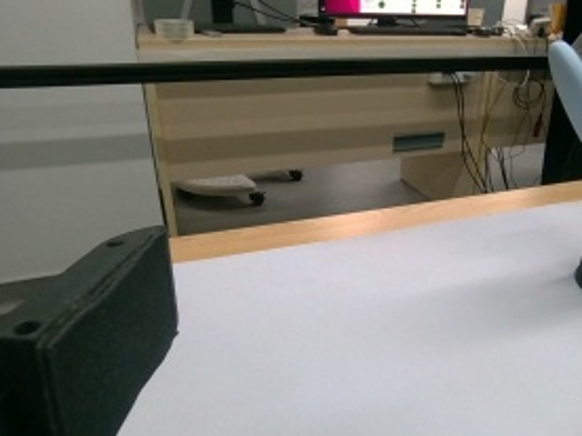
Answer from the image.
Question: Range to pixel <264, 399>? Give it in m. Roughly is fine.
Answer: Close to 0.28 metres.

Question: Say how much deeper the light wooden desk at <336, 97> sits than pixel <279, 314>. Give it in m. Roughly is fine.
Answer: Looks like 1.13 metres.

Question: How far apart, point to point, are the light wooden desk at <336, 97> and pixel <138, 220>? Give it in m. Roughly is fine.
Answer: 0.74 metres

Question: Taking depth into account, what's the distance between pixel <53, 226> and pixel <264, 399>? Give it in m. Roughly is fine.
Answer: About 1.31 metres.

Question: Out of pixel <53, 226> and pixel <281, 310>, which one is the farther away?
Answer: It's pixel <53, 226>.

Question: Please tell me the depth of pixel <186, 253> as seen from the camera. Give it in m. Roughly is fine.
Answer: About 0.49 metres from the camera.

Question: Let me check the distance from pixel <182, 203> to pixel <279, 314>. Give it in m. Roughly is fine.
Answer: I'd say 1.82 metres.

